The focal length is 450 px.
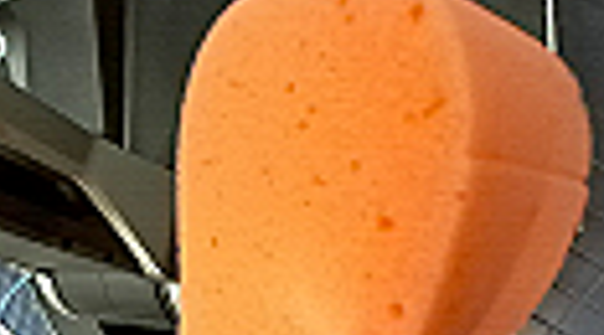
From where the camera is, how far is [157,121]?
487 mm

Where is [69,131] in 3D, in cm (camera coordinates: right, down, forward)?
(-13.8, -2.1, 26.9)

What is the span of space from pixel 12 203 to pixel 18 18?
1.288 ft

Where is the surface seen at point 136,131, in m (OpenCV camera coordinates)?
(-0.183, -0.040, 0.500)

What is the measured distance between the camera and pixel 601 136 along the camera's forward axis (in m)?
0.539

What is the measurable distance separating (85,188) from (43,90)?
12.62 inches

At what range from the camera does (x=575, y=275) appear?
1.896 ft

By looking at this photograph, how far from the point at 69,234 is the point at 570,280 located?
0.590 m

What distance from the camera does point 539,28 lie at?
0.300 meters

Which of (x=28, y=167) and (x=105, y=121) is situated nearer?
(x=28, y=167)

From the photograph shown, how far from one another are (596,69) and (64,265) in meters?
0.584

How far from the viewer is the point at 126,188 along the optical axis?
0.959ft

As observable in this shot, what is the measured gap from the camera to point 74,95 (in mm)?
503

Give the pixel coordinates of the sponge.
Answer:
[384, 182]

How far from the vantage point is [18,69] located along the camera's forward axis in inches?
21.42

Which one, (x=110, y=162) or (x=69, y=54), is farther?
(x=69, y=54)

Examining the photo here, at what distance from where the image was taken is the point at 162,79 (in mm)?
487
